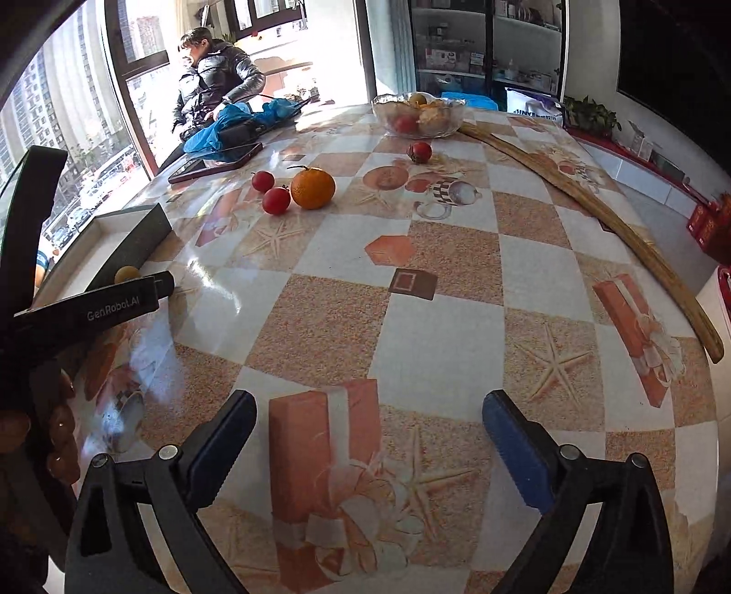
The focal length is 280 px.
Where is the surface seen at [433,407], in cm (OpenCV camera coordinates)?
(2.8, 4.1, 11.4)

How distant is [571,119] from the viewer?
1.164 metres

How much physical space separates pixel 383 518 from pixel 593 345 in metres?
0.138

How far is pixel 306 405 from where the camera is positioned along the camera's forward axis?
0.120 meters

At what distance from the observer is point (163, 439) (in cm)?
11.0

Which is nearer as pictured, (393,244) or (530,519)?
(530,519)

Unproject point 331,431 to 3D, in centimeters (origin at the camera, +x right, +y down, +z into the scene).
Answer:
(-1.6, 5.1, 11.3)

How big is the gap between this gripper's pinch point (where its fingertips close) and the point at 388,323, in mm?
35

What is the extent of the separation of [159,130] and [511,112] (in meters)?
2.096

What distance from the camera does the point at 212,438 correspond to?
0.074 metres

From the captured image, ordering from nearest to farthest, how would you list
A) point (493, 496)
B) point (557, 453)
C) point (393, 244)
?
point (557, 453) → point (493, 496) → point (393, 244)

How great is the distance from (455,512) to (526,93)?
5.681 ft

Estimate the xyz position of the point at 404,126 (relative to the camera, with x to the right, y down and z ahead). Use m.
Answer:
(0.043, -0.222, 0.281)

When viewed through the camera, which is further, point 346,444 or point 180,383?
point 180,383

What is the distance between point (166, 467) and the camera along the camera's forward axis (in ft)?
0.181

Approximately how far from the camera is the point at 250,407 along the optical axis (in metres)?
0.103

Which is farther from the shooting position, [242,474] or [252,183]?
[252,183]

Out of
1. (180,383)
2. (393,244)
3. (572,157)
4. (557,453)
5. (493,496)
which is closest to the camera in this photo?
(557,453)

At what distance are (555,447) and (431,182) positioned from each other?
0.728 ft

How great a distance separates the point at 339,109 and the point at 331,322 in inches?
19.49

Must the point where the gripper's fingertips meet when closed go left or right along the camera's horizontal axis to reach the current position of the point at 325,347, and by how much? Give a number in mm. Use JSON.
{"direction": "left", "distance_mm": 22}

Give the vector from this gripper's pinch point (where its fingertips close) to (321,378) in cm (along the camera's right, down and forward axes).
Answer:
(-2.3, -0.6, -0.1)

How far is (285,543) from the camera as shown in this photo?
0.271 feet

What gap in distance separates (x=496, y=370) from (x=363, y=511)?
3.38 inches

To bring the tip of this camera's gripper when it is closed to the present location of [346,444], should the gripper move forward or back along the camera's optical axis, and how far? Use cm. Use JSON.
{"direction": "back", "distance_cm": 2.1}

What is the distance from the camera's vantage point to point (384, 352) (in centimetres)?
13.3

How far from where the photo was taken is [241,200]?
242mm
